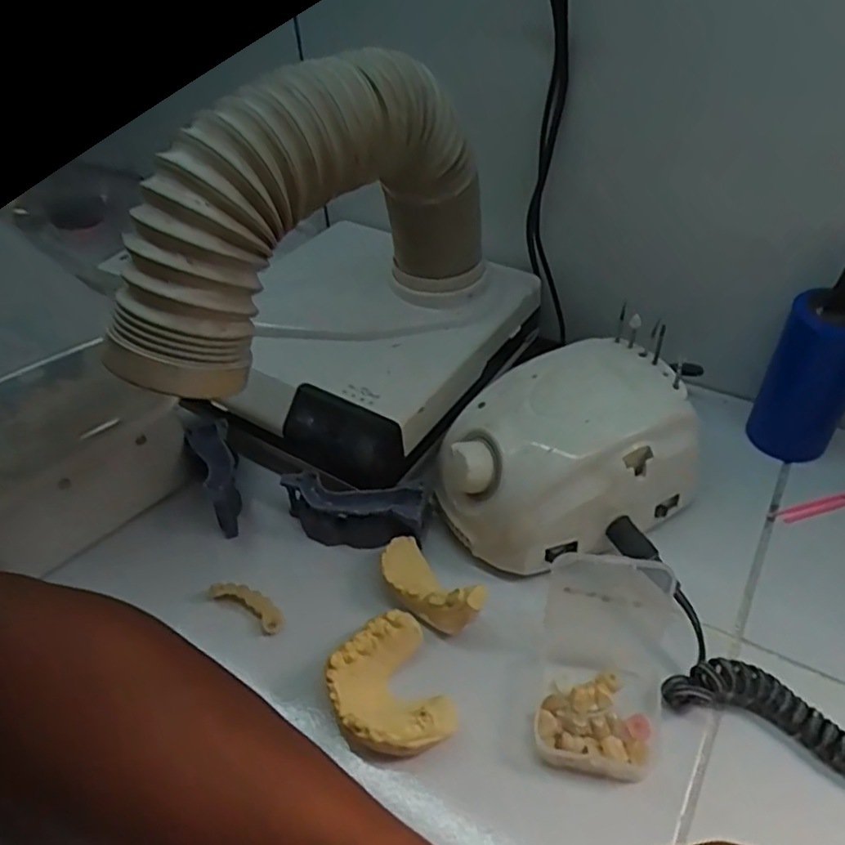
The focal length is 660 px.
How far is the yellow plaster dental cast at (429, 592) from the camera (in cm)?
35.1
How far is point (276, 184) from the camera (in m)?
0.283
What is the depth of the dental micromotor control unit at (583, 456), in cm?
37.9
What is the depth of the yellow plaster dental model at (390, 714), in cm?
31.4
